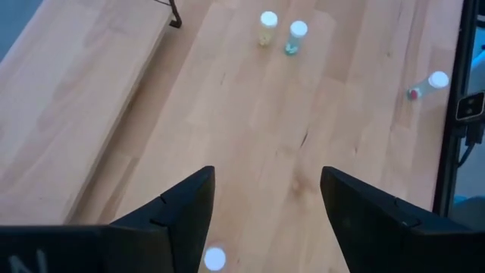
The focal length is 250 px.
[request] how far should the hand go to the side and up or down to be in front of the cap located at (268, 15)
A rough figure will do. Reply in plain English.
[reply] Shift 0.03 meters right and 0.11 meters up.
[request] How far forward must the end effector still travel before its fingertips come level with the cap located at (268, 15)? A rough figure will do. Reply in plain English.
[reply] 0.34 meters more.
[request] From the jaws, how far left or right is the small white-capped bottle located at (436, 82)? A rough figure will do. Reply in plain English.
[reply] Probably 0.29 meters right.
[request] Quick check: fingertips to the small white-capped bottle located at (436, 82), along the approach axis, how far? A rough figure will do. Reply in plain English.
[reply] Looks like 0.29 meters.
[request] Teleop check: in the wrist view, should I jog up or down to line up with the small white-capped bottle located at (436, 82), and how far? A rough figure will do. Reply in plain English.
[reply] You need 0.01 meters up.
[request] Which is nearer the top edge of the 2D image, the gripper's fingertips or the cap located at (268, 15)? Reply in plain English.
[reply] The cap located at (268, 15) is nearer the top of the 2D image than the gripper's fingertips.
